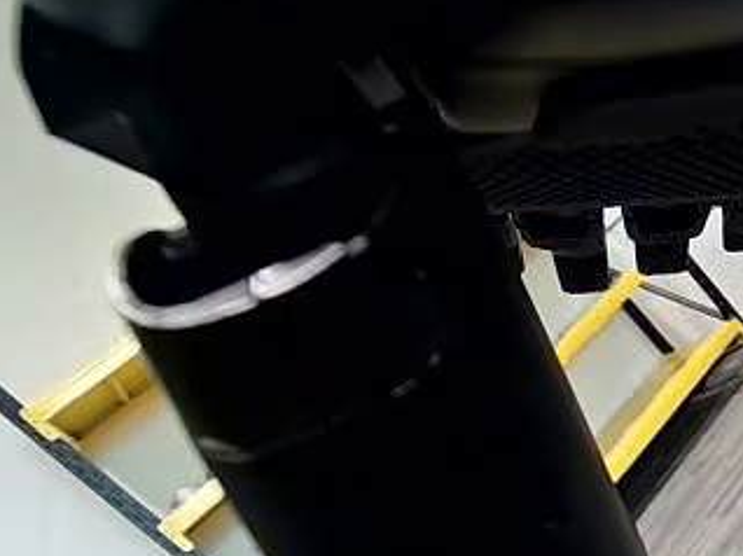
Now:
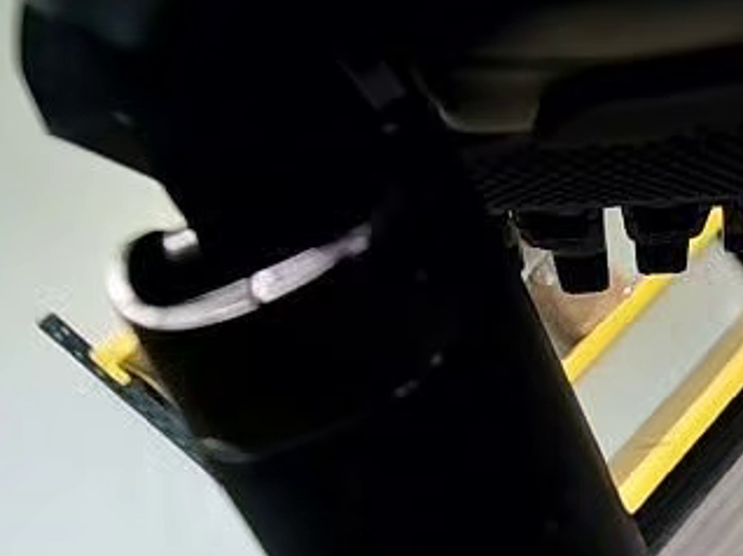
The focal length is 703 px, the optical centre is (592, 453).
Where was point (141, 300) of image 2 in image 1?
on the gripper
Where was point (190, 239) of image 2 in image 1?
on the gripper
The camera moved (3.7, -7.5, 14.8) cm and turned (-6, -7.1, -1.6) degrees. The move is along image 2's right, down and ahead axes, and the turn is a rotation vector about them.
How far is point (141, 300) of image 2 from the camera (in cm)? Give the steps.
Same point in image 1: it moves with the camera, so can't triangulate
Depth by eye: about 5.1 cm
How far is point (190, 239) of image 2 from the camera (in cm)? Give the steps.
Same point in image 1: it moves with the camera, so can't triangulate
Depth by eye: about 5.2 cm
